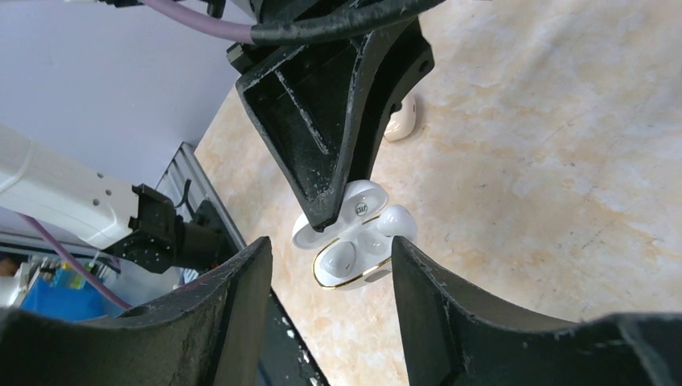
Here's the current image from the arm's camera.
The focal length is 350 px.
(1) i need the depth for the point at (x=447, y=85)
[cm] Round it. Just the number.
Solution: 34
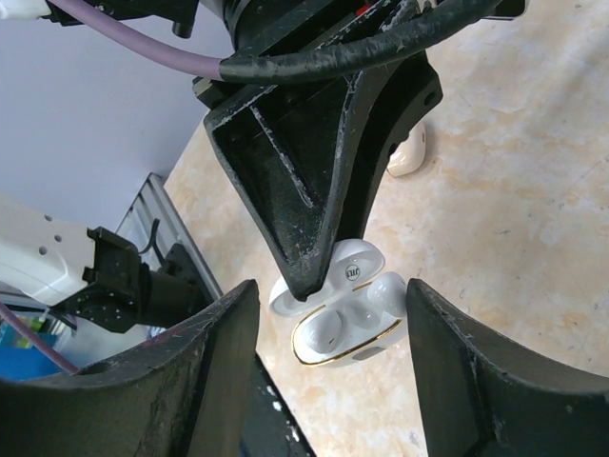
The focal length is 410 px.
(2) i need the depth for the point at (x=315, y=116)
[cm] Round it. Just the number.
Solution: 17
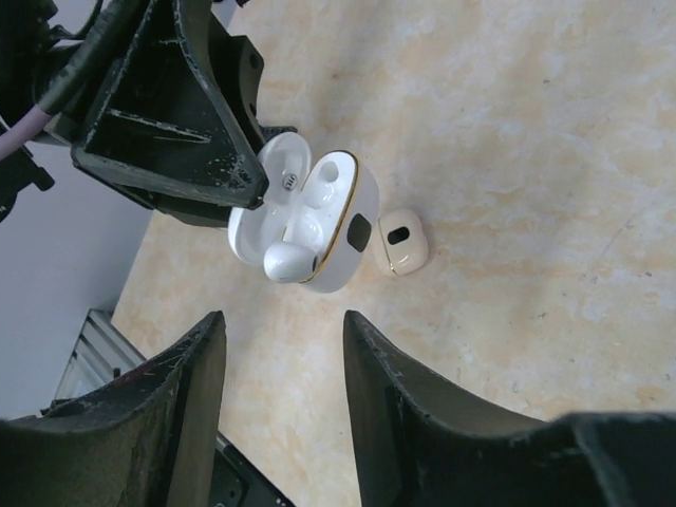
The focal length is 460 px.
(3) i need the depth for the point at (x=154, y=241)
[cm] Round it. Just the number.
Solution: 62
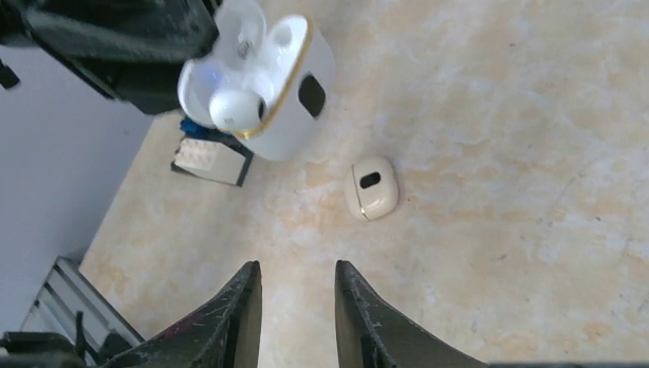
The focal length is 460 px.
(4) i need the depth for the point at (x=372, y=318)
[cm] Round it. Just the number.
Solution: 9
